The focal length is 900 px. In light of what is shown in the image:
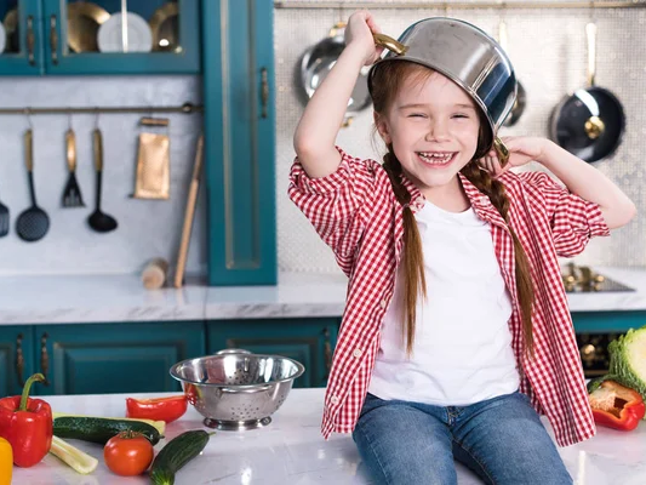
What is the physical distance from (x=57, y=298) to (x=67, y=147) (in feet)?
2.17

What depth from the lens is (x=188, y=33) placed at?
2937 millimetres

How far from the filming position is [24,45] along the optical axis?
2.92 m

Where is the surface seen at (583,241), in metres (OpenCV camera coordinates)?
(0.50, 0.00, 1.73)

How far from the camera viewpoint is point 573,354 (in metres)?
1.60

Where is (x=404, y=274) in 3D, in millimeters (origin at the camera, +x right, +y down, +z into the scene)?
(145, 58, 1605)

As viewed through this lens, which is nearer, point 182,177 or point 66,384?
point 66,384

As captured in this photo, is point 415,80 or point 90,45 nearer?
point 415,80

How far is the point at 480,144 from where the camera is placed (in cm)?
161

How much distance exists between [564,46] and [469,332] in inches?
79.9

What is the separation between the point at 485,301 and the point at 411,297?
0.15m

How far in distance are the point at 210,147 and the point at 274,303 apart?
58cm

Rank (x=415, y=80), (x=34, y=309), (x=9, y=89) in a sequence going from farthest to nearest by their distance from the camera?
(x=9, y=89)
(x=34, y=309)
(x=415, y=80)

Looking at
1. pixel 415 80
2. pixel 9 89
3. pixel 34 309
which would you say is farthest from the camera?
pixel 9 89

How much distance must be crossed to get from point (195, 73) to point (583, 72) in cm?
143

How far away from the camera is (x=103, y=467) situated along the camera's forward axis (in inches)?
57.5

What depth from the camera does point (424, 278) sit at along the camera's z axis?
5.18ft

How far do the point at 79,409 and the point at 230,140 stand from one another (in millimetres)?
1403

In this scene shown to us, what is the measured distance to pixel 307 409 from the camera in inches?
69.0

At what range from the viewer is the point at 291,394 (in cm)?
185

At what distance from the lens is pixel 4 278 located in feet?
10.8

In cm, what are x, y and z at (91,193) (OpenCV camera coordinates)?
(-86, -18, 332)
